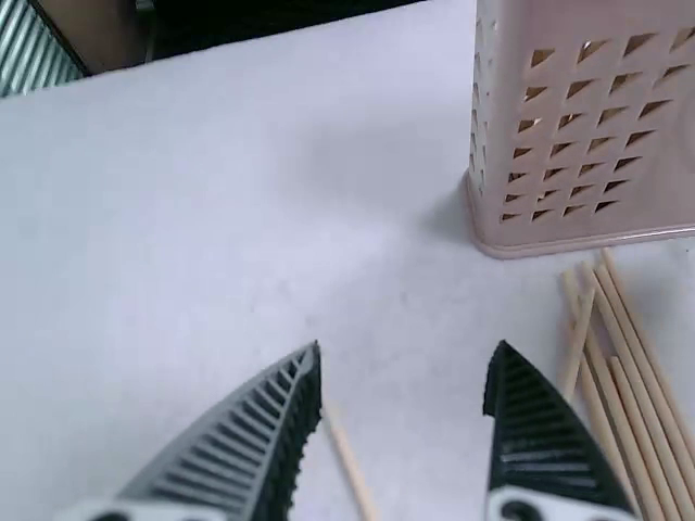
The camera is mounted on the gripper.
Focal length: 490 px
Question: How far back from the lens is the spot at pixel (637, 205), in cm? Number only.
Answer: 27.9

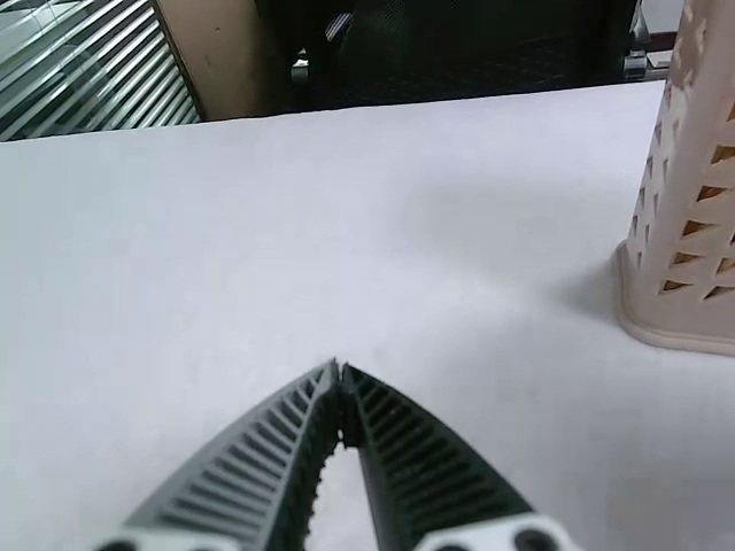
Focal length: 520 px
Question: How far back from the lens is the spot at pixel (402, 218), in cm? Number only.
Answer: 35.6

